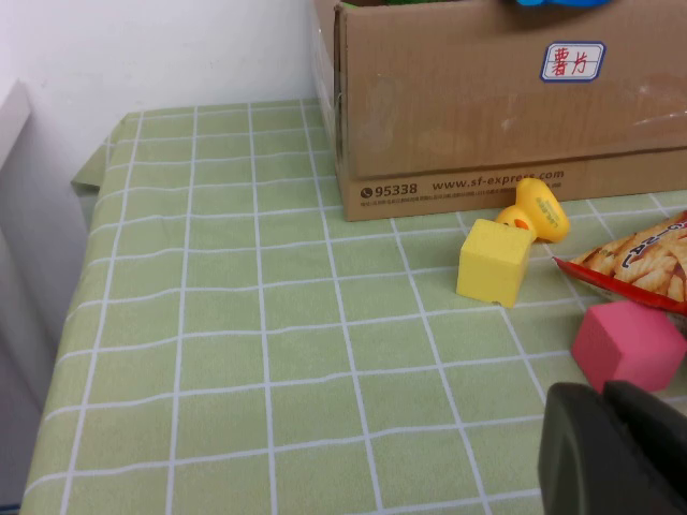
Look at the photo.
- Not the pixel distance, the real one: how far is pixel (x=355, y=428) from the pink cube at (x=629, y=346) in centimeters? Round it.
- 14 centimeters
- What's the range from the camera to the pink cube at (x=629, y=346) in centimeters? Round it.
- 32 centimeters
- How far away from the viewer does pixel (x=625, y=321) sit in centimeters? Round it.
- 33 centimeters
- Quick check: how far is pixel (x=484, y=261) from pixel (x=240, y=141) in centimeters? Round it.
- 26 centimeters
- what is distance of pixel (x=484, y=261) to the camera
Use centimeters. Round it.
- 38 centimeters
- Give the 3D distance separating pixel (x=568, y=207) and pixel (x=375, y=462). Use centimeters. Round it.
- 25 centimeters
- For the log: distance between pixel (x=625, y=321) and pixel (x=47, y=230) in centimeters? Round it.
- 56 centimeters
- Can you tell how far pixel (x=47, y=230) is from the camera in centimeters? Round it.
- 67 centimeters
